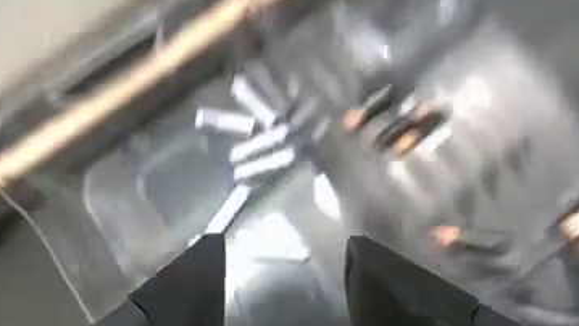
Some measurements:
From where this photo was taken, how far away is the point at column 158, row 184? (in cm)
about 36.2 cm
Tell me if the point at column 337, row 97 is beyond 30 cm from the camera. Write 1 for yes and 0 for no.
1
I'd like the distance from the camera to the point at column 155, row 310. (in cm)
about 6.9 cm
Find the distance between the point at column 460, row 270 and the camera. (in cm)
about 34.6 cm
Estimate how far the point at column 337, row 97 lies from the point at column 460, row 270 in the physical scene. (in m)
about 0.141 m
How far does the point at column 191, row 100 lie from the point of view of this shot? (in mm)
about 376 mm
